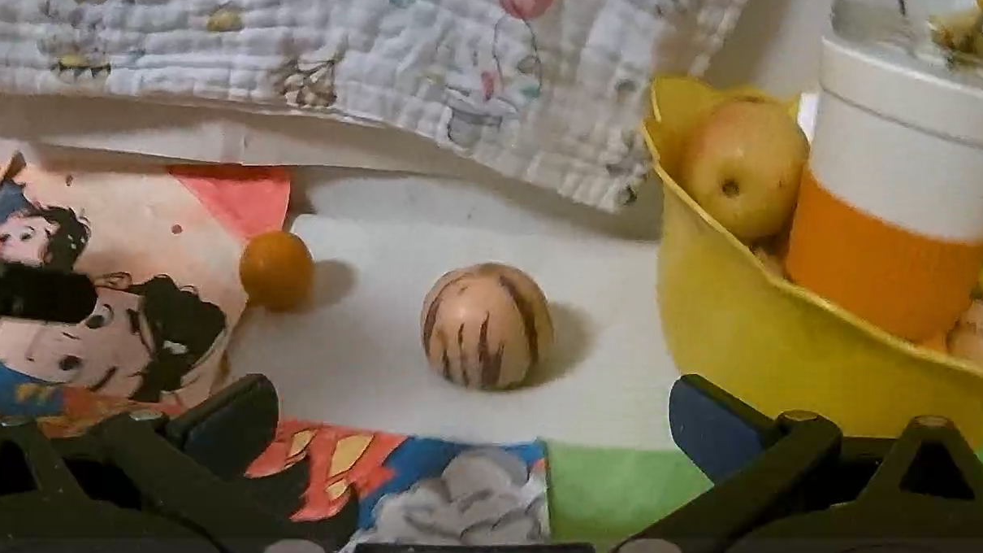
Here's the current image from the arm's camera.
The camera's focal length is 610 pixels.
Prompt: Turn this picture through a full turn: is the round yellow fruit at column 274, row 262 then on the left or right of it?
Response: left

Prompt: If the round yellow fruit at column 274, row 262 should be pushed away from the striped melon-like fruit at column 487, row 320, do the fingers go on its right or left side in the camera image?
Response: right

